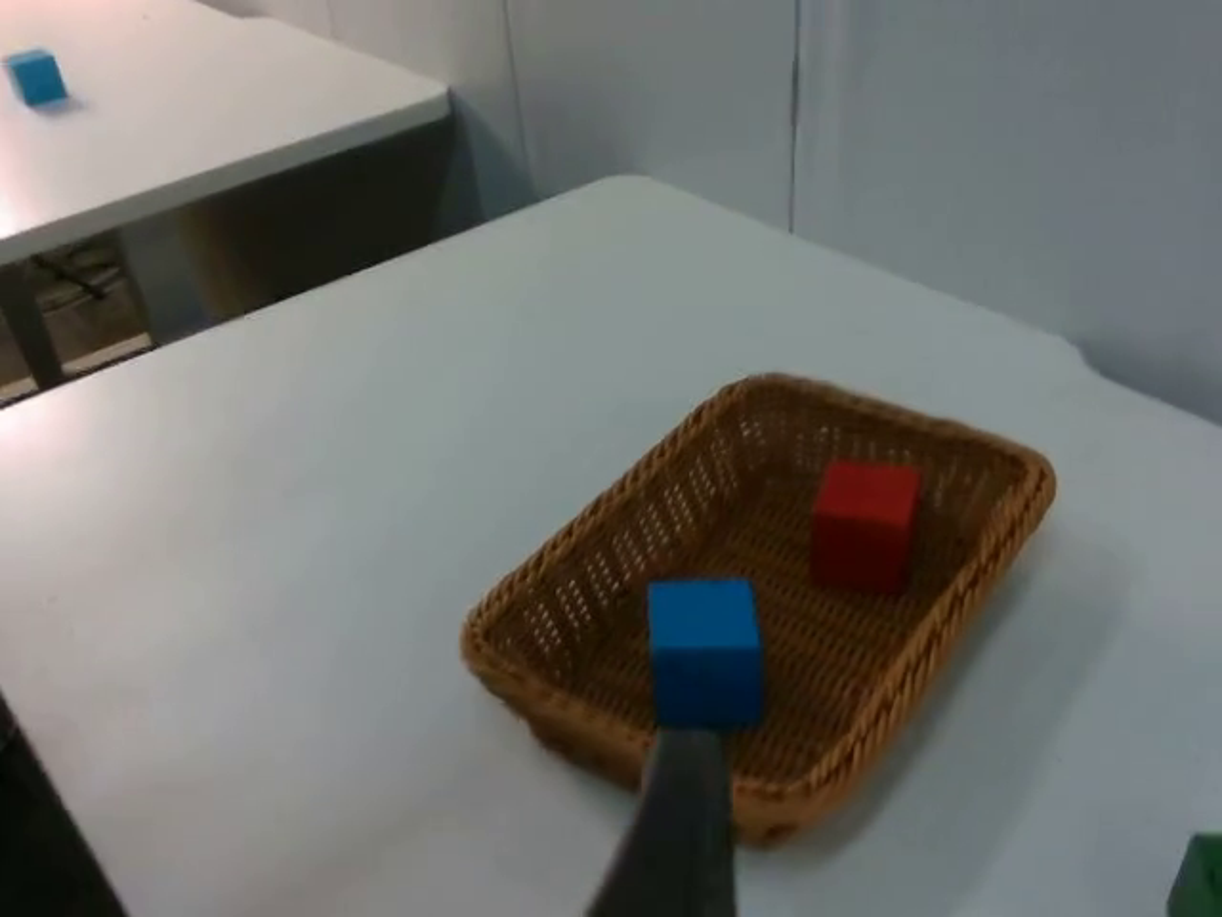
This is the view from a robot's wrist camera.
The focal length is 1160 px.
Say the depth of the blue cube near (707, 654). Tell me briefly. The z-distance from the camera to the blue cube near (707, 654) is 20.6 inches.
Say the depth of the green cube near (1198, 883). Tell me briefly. The z-distance from the camera to the green cube near (1198, 883) is 17.2 inches.
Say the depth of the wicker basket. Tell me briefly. The z-distance from the camera to the wicker basket is 26.6 inches.
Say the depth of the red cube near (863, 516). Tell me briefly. The z-distance from the camera to the red cube near (863, 516) is 23.3 inches.
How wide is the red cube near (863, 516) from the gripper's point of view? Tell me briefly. Edge to edge, the red cube near (863, 516) spans 2.0 inches.
